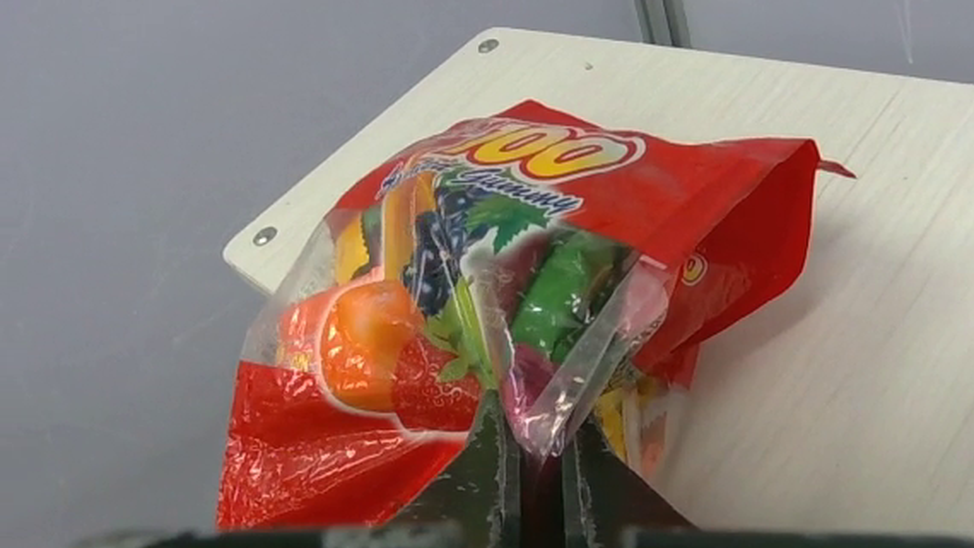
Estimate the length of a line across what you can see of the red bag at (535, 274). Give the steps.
True span ≈ 16.5 cm
Opposite edges: (230, 413), (815, 148)
Apparent span = √((815 − 230)² + (413 − 148)²) = 642 px
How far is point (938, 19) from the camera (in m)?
0.383
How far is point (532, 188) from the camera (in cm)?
14.8
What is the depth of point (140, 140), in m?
0.438
